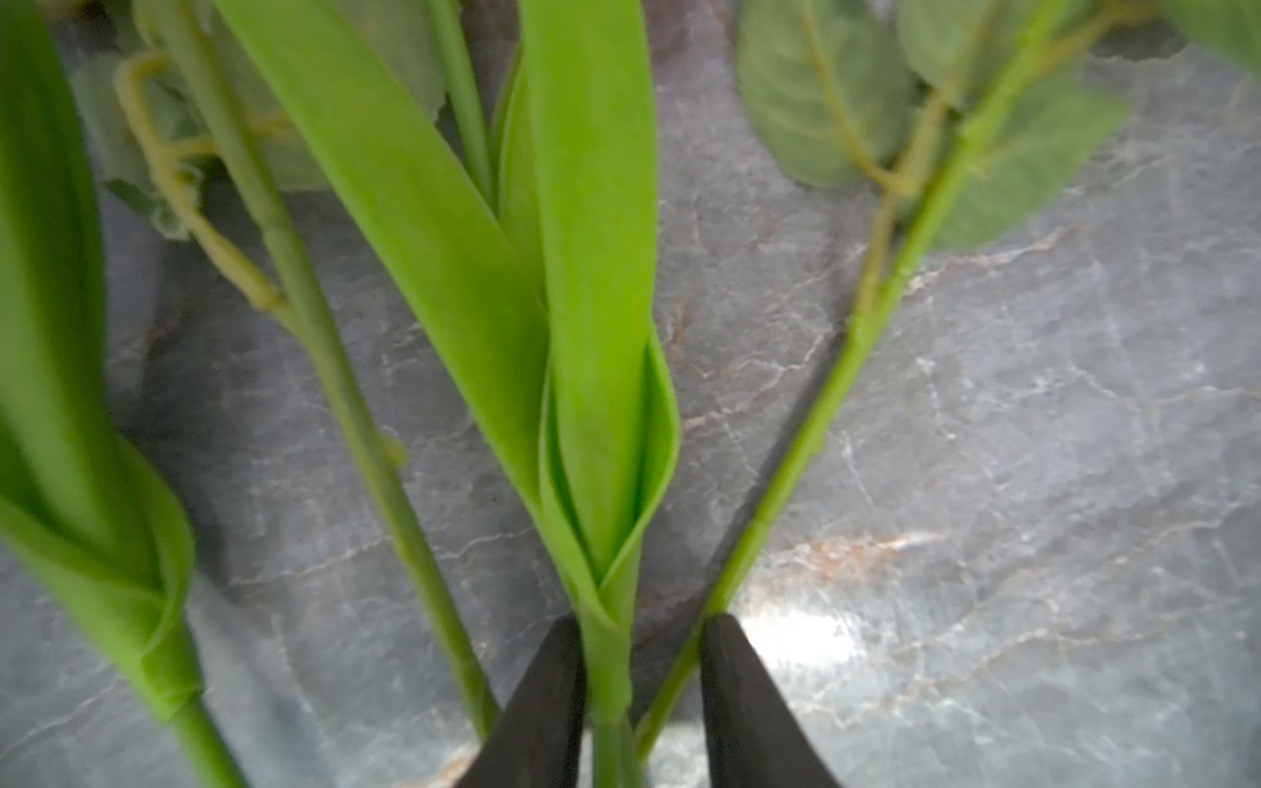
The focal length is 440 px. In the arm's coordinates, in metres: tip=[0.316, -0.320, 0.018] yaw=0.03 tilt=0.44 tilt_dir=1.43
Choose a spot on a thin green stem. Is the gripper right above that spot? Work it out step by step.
Thin green stem: pixel (374, 463)
Going straight down, the gripper lands at: (636, 638)
Offset right in the picture ~ -0.054 m
Offset up in the picture ~ 0.037 m
Picture right, in the arm's axes = (cos(yaw), sin(yaw)) = (cos(0.03), sin(0.03)) = (1.000, 0.030)
Picture up, in the arm's axes = (-sin(yaw), cos(yaw)) = (-0.030, 1.000)
Move = offset right * picture right + offset up * picture up = -0.054 * (1.000, 0.030) + 0.037 * (-0.030, 1.000) = (-0.055, 0.035) m
Target = tip + move = (0.316, -0.320) + (-0.055, 0.035) = (0.261, -0.285) m
Distance to move = sqrt((-0.055)**2 + 0.035**2) = 0.065 m
Lined up (within 0.02 m)? 0.065 >= 0.02, so no
